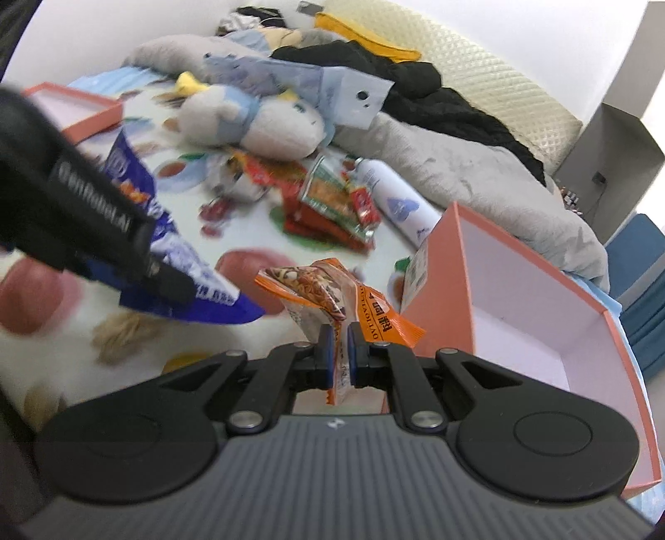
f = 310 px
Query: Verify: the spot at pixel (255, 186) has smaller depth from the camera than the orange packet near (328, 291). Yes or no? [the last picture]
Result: no
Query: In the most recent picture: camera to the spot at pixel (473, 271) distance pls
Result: 38.1 cm
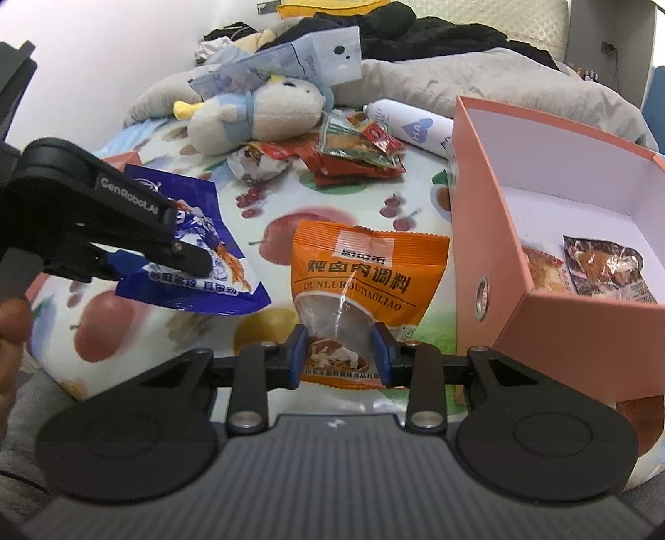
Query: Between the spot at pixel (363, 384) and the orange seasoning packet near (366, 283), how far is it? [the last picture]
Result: 5.2 cm
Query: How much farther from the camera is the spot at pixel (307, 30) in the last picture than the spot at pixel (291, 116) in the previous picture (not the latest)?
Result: 23.3 cm
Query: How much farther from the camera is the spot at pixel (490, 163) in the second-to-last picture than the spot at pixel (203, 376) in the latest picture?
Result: 63.4 cm
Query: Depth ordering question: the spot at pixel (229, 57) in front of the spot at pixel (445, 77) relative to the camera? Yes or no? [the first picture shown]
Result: yes
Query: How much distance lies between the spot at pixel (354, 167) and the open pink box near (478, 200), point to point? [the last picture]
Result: 20.4 cm
